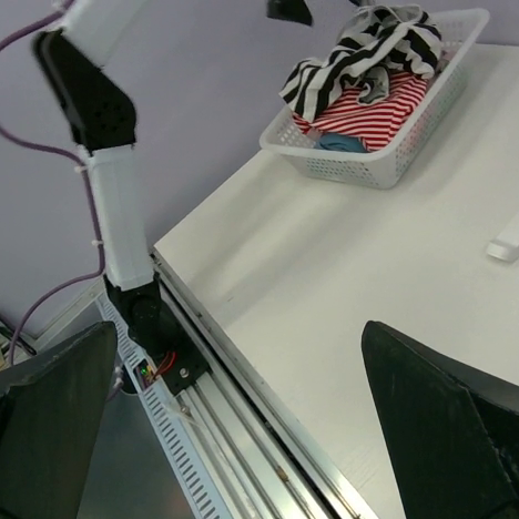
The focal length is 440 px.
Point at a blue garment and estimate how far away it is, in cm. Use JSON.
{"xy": [332, 141], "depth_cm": 71.4}
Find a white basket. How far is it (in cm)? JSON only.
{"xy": [378, 169], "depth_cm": 63.4}
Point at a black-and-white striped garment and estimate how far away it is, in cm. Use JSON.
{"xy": [393, 38], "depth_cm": 60.8}
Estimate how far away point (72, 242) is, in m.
0.86
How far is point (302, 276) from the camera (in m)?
0.66
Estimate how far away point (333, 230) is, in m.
0.69
